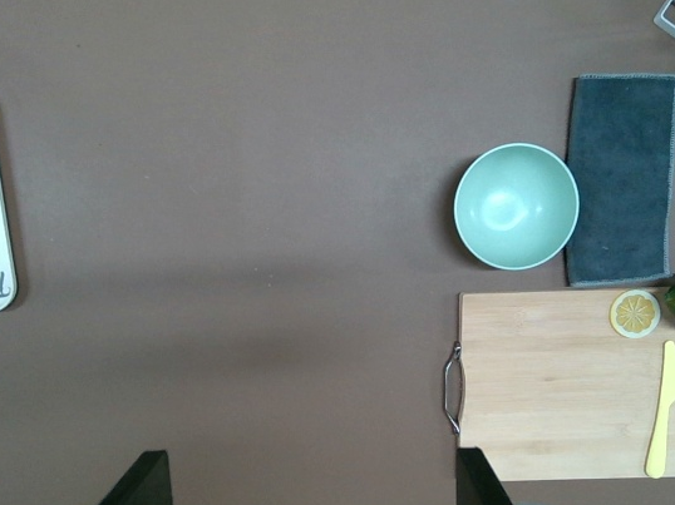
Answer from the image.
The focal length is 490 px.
From the cutting board @ [560, 394] to the lemon slice @ [635, 315] it is 12.8 centimeters.
Along the camera's viewing axis, the cutting board @ [560, 394] is 58.3 centimeters out.
The true width of the lemon slice @ [635, 315] is 6.0 centimeters.
